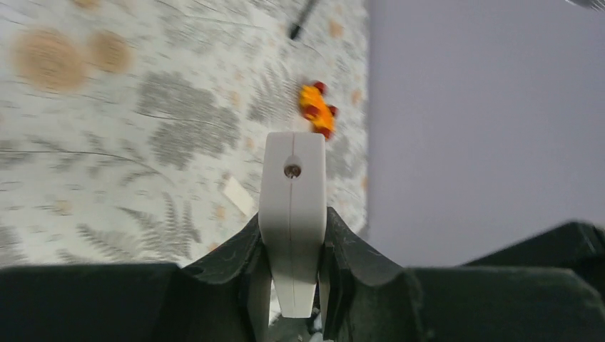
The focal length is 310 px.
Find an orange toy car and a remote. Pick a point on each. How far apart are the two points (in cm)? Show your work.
Orange toy car: at (317, 109), depth ≈ 48.0 cm
Remote: at (292, 206), depth ≈ 9.1 cm
Offset across the image ≈ 11.4 cm
Depth offset = 48.0 - 9.1 = 38.9 cm
Straight-line distance = √(offset across the image² + depth offset²) = √(11.4² + 38.9²) = 40.5 cm
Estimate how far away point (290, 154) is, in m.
0.098
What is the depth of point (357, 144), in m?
0.768
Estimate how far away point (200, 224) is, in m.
0.318
